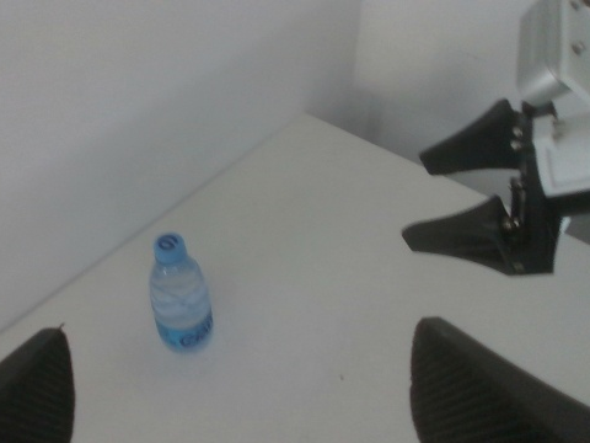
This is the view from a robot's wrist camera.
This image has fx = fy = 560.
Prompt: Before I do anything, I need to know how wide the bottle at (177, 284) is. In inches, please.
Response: ~2 in

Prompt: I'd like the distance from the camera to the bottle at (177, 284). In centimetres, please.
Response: ~56 cm

